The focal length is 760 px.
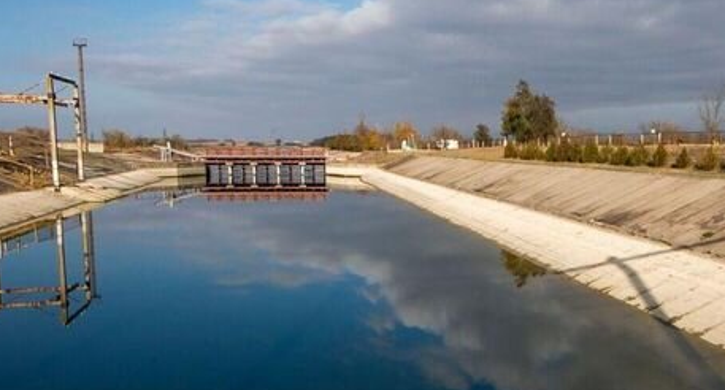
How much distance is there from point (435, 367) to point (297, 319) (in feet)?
17.5

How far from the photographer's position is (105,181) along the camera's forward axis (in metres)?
65.4

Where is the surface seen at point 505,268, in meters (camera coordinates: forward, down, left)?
(24.81, 2.46, -4.78)

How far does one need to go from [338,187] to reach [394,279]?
168ft

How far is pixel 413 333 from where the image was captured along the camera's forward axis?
16300mm

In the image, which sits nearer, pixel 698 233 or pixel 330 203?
pixel 698 233

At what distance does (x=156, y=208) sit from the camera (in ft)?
168

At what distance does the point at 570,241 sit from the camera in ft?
92.6

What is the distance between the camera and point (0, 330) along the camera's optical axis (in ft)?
58.4

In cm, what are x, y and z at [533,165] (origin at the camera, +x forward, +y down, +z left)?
(5689, -225, -1311)

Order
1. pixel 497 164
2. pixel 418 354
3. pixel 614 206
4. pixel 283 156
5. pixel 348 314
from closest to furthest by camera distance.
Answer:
pixel 418 354
pixel 348 314
pixel 614 206
pixel 497 164
pixel 283 156

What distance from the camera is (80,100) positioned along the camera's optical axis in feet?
191

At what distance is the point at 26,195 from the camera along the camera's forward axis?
4832 cm

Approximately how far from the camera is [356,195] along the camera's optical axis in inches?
2482

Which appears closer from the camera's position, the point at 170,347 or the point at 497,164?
the point at 170,347

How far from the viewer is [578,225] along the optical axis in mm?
31538

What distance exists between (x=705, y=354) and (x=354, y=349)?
688 cm

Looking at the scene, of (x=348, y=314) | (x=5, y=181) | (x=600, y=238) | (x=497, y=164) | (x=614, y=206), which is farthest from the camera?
(x=497, y=164)

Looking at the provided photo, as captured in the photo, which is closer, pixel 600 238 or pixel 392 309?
pixel 392 309

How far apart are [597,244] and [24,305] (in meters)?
17.8

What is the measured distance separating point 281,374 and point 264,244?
19.7 metres

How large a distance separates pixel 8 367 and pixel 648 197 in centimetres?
2612

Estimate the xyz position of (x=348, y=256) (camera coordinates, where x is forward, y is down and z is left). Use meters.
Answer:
(28.82, 2.31, 0.43)
